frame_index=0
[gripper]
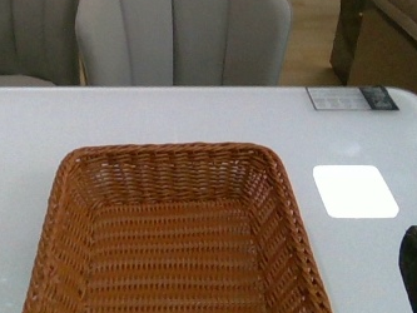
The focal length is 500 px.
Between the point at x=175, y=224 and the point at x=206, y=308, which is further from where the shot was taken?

the point at x=175, y=224

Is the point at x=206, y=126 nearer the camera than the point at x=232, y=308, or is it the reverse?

the point at x=232, y=308

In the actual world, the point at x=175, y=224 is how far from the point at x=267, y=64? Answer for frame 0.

57.3 cm

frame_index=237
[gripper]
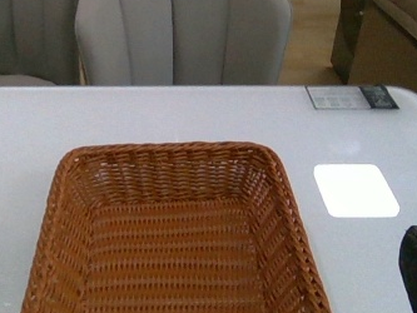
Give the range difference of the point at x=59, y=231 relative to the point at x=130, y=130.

-24.5 cm

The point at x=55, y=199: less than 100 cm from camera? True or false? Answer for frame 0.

true

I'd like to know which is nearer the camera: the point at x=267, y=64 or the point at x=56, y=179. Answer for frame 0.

the point at x=56, y=179

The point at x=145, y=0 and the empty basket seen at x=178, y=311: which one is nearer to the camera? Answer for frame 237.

the empty basket seen at x=178, y=311

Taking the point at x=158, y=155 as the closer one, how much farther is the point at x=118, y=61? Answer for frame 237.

48.8 cm

